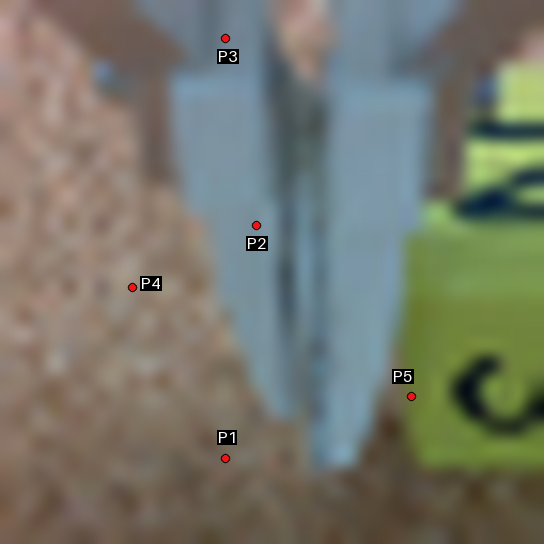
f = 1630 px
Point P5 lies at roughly 0.182 m from the camera.
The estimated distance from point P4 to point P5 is 0.050 m.
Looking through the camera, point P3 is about 0.144 m away.
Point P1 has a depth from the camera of 0.195 m.
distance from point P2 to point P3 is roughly 0.018 m
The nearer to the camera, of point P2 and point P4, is point P2.
